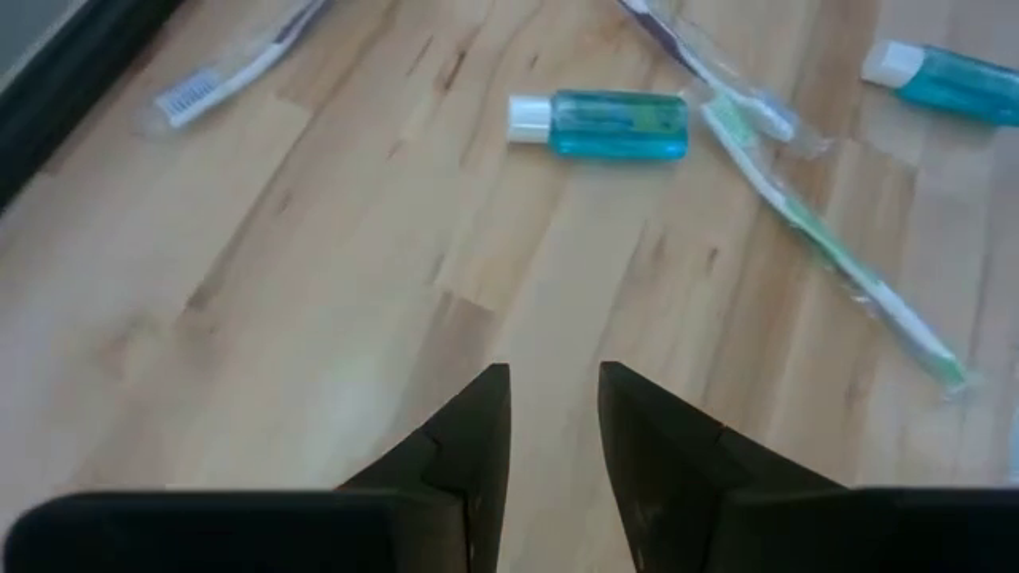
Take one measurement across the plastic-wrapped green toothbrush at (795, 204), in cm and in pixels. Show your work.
Physical span ≈ 19.0 cm
Endpoints: (707, 103), (960, 392)
Span in pixels = √((960 - 707)² + (392 - 103)²) = 384 px
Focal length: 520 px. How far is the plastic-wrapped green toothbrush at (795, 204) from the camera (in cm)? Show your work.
Depth = focal length × physical span / span in pixels = 520 × 19.0 / 384 = 25.7 cm
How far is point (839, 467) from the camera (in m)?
0.23
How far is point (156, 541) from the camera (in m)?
0.04
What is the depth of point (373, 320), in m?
0.23
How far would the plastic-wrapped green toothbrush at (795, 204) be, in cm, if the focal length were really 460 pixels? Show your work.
Depth = focal length × physical span / span in pixels = 460 × 19.0 / 384 = 22.8 cm
